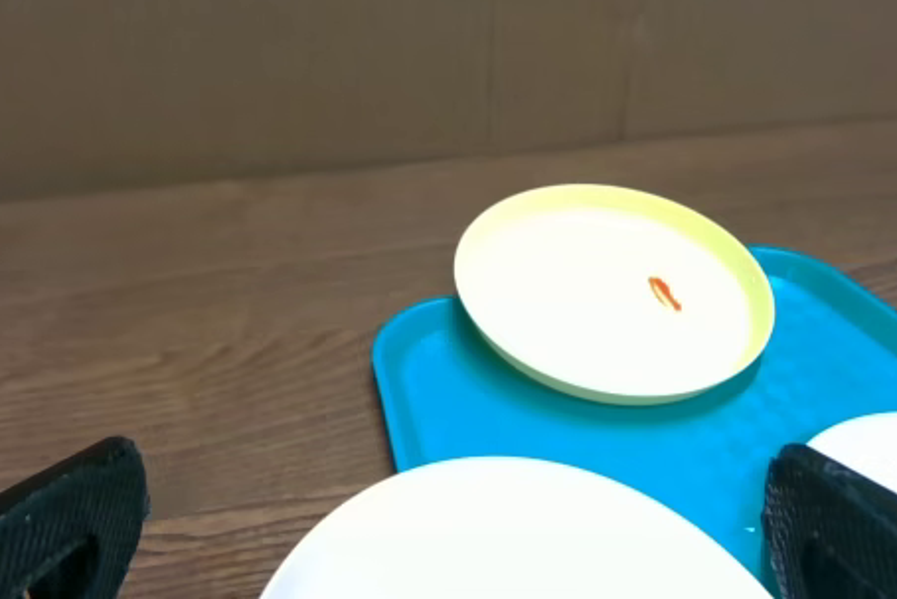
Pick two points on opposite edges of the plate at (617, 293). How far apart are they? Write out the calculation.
Physical span ≈ 18.1 cm
Edge pixels: (457, 256), (770, 334)
Apparent span = sqrt((770 - 457)^2 + (334 - 256)^2) = 323 px
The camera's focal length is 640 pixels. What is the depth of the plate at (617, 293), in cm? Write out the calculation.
Distance from the camera = focal length * physical span / apparent span = 640 * 18.1 / 323 = 35.9 cm
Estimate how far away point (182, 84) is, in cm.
55.1
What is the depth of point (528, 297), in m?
0.388
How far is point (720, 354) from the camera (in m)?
0.349
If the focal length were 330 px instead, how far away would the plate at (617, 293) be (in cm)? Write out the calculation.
Distance from the camera = focal length * physical span / apparent span = 330 * 18.1 / 323 = 18.5 cm
